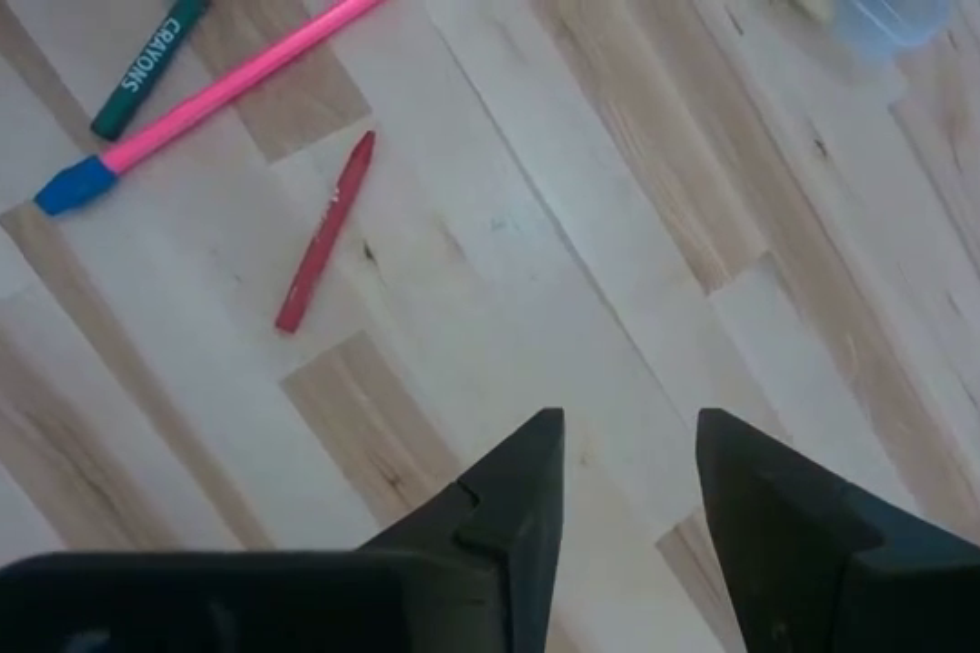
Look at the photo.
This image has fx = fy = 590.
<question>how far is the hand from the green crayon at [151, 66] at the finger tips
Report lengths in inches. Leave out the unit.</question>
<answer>9.1</answer>
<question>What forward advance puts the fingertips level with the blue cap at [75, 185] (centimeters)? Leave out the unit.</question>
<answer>11.5</answer>
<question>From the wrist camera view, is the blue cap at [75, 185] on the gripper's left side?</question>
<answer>yes</answer>
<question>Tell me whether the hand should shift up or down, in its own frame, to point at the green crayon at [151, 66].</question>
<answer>up</answer>
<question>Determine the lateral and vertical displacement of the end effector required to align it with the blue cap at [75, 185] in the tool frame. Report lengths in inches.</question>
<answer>7.4 left, then 1.2 up</answer>
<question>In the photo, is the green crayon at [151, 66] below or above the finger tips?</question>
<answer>above</answer>
